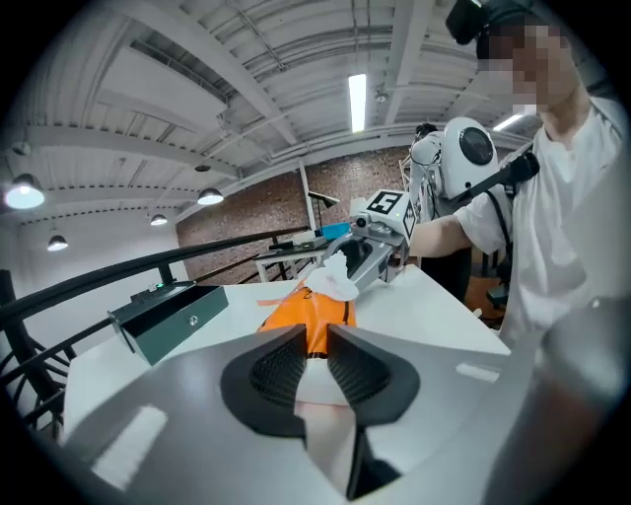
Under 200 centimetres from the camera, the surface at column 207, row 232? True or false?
false
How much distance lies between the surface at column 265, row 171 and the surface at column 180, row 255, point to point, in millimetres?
Roughly 3217 millimetres.
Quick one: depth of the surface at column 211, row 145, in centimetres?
That's 216.8 centimetres.
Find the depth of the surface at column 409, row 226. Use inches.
The surface at column 409, row 226 sits about 9.1 inches away.
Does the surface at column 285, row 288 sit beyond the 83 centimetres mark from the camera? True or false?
false
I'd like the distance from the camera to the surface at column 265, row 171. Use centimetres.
325.5 centimetres, roughly.
